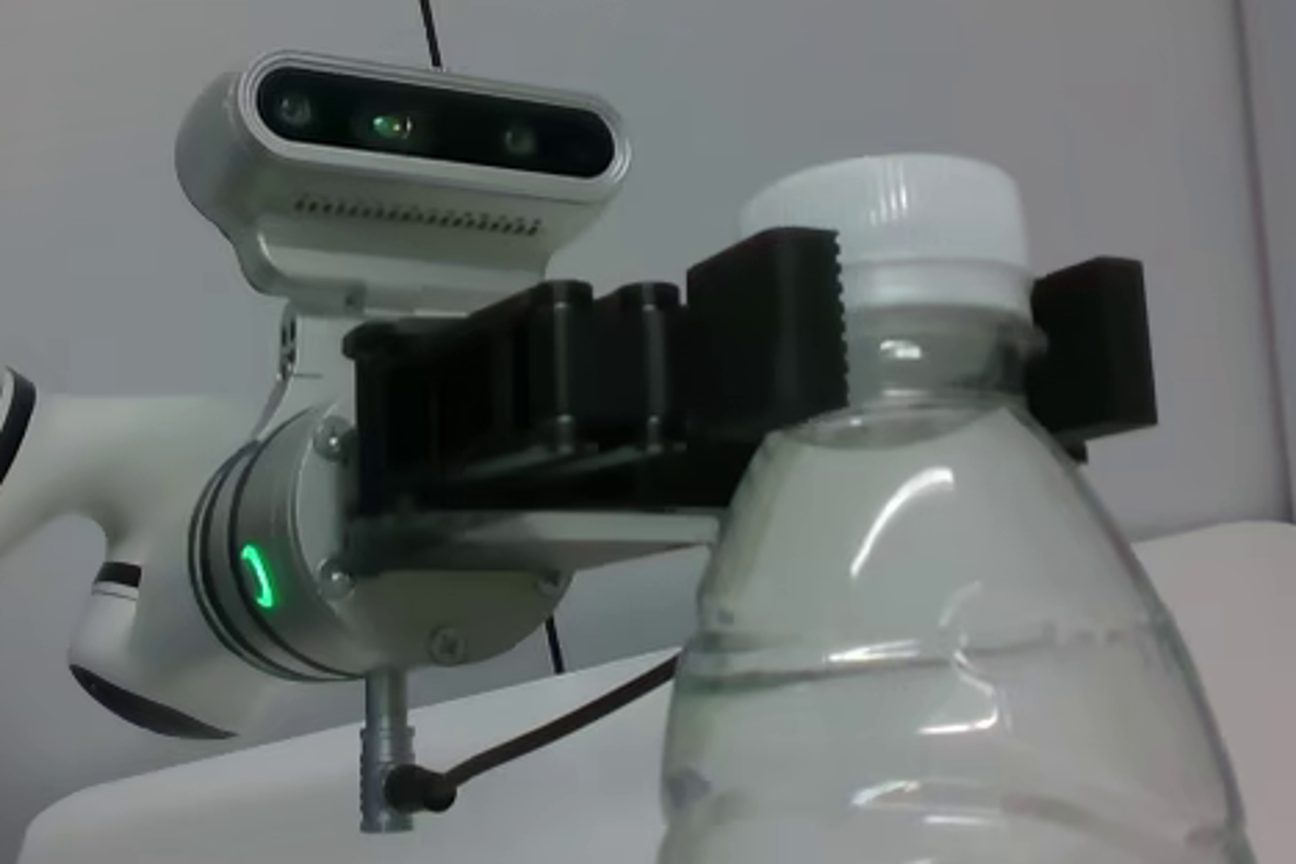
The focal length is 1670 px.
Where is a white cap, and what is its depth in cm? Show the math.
Position in the image: (931, 228)
Opposite edges: (884, 304), (891, 155)
Size in pixels = √((891 − 884)² + (304 − 155)²) = 149 px
Physical size ≈ 1.4 cm
Depth = focal length × physical size ÷ size in pixels = 1670 × 1.4 ÷ 149 = 15.7 cm
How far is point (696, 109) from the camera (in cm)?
75.6
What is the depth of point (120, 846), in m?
0.701
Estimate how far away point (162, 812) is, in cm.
72.3
